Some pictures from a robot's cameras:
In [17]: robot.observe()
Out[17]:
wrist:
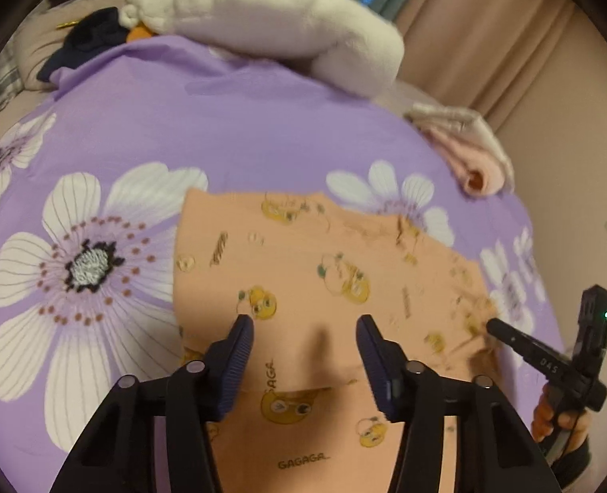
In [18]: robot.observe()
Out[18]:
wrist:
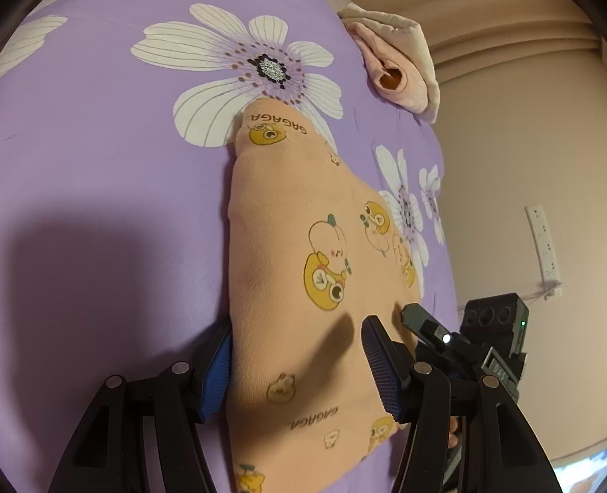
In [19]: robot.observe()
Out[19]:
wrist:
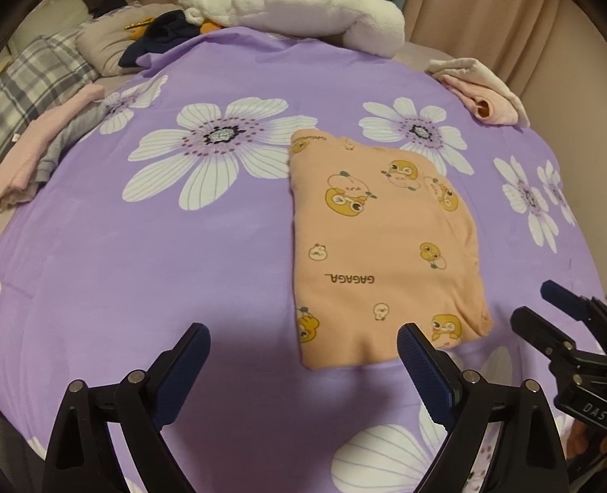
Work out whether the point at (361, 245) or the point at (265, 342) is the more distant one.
point at (361, 245)
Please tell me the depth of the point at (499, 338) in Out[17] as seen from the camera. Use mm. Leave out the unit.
185
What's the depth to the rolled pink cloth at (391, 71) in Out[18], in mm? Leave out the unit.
323
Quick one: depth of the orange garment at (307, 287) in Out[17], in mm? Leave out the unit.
182
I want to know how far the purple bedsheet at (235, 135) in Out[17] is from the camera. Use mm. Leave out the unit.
273
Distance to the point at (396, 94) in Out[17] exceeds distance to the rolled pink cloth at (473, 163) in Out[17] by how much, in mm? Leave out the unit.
264
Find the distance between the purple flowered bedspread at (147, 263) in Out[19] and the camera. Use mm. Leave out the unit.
175
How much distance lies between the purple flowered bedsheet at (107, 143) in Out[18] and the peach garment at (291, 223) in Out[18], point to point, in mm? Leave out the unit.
98
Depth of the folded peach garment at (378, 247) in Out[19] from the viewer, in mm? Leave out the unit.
184
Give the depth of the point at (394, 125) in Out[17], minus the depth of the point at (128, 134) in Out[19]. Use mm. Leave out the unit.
118
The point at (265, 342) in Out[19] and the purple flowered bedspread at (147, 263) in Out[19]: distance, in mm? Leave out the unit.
118
